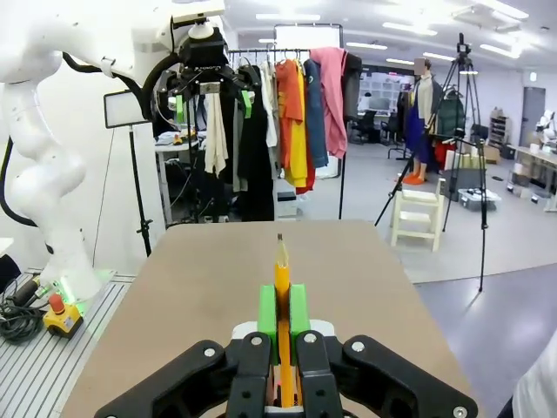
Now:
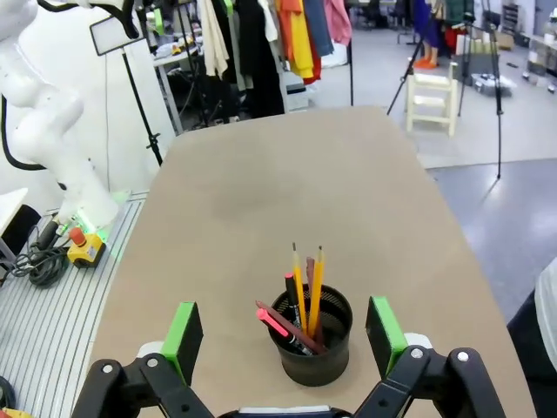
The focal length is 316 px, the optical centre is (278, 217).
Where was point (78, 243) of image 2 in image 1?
[56, 310]
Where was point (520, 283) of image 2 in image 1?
[499, 391]
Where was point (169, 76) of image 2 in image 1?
[166, 164]
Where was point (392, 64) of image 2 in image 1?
[381, 179]
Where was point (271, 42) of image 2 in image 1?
[270, 147]
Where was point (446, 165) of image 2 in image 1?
[428, 280]
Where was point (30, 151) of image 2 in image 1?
[25, 204]
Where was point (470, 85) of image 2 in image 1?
[456, 200]
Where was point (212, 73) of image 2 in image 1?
[210, 170]
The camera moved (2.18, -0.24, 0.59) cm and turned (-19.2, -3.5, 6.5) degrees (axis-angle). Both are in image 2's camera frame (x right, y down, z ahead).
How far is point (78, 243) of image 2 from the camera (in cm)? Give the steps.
Match in image 1: (56, 310)
Lens distortion: too large to triangulate
Depth ≈ 69.3 cm
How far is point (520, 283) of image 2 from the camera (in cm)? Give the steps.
Match in image 1: (499, 391)
Lens distortion: too large to triangulate
Depth ≈ 130.9 cm
